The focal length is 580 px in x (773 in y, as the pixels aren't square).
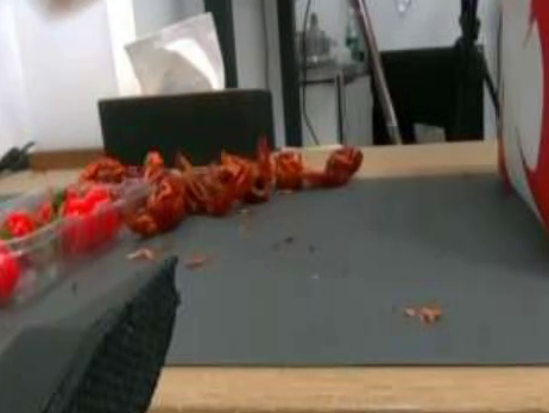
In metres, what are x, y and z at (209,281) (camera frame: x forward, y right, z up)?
(0.389, -0.041, -0.038)

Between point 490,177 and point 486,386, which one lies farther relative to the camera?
point 490,177

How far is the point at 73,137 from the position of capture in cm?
97.5

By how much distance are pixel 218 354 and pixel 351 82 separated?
214.2 centimetres

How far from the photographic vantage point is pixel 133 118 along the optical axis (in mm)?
854

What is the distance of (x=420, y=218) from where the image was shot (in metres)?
0.464

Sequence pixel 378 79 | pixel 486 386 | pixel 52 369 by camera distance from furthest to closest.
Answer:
pixel 378 79 → pixel 486 386 → pixel 52 369

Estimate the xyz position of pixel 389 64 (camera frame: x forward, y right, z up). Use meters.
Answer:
(2.788, 0.568, 0.519)

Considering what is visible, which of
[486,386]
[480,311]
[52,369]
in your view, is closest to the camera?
[52,369]

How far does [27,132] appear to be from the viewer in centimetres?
102.9

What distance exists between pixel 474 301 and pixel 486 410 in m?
0.097

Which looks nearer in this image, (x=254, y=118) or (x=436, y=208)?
(x=436, y=208)

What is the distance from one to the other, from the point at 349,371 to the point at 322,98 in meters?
1.733

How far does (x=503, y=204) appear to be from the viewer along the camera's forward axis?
47.8 centimetres

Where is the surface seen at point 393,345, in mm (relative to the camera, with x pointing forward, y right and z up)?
(271, 58, -51)

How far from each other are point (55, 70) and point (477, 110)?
173.9 cm

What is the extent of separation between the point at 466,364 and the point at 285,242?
0.744 feet

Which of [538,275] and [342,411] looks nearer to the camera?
[342,411]

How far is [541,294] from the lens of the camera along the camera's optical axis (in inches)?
11.63

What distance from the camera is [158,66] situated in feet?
2.828

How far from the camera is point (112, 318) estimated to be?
10.2 cm

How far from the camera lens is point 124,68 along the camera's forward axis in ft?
3.107

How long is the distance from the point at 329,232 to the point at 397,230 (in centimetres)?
5.5
